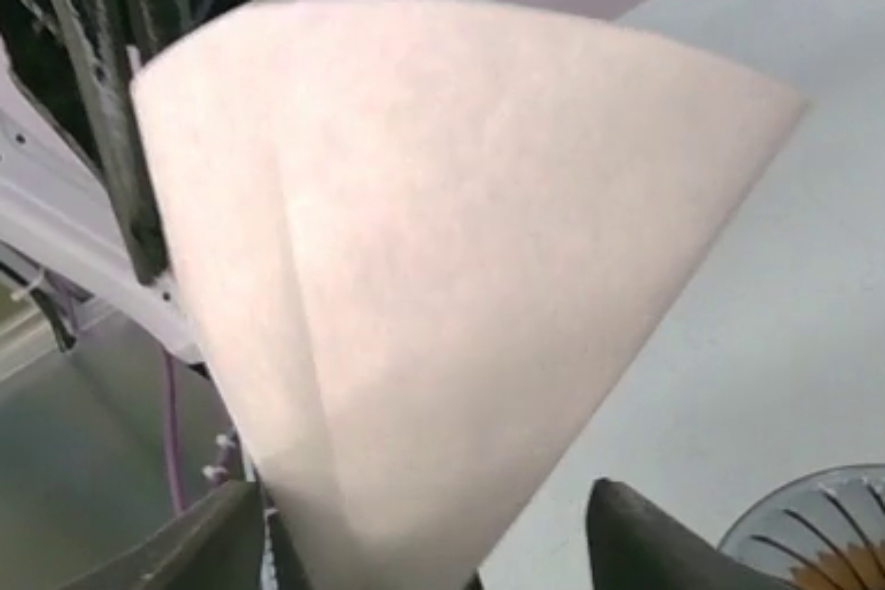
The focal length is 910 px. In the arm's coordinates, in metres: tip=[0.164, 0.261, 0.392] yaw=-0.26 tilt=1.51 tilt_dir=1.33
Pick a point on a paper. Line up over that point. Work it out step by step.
Paper: at (439, 206)
Spot straight below the gripper: (424, 496)
Offset right in the image: about 0.024 m
Offset up in the image: about 0.012 m
Image right, in the arm's axes = (cos(yaw), sin(yaw)) = (cos(-0.26), sin(-0.26)) = (0.966, -0.257)
Image up, in the arm's axes = (-sin(yaw), cos(yaw)) = (0.257, 0.966)
Move = offset right * image right + offset up * image up = 0.024 * (0.966, -0.257) + 0.012 * (0.257, 0.966) = (0.026, 0.005) m
New position = tip + move = (0.164, 0.261) + (0.026, 0.005) = (0.190, 0.266) m
Distance to move = sqrt(0.026^2 + 0.005^2) = 0.026 m
Lined up to begin with (within 0.02 m)? 0.026 >= 0.02, so no
